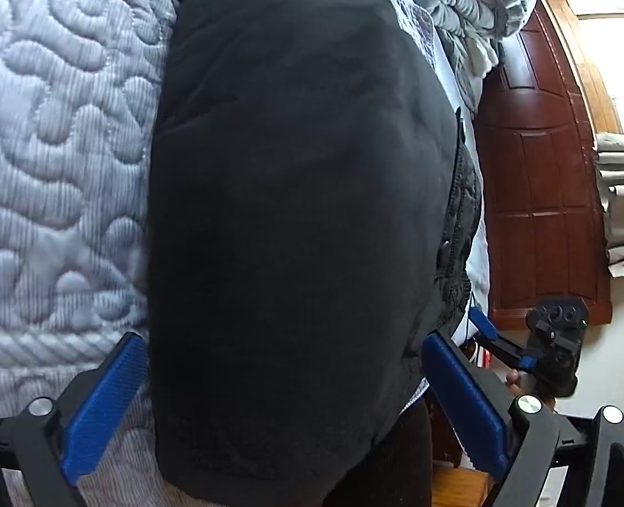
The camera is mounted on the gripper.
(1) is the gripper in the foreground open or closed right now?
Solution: it's open, with its two jaws spread wide apart.
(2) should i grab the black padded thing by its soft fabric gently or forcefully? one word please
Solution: gently
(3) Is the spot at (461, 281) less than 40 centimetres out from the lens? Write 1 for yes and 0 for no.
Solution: 1
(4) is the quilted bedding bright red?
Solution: no, it's a pale greyish lavender colour.
